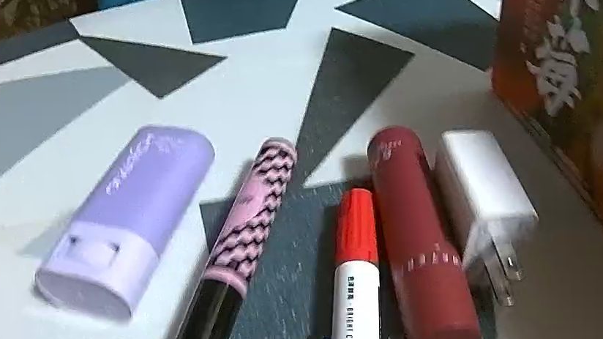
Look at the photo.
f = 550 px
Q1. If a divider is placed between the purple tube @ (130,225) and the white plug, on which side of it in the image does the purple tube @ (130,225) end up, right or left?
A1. Left

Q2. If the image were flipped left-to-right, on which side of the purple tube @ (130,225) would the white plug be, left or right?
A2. Left

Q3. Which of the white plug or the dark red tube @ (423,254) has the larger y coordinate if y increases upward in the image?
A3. The white plug

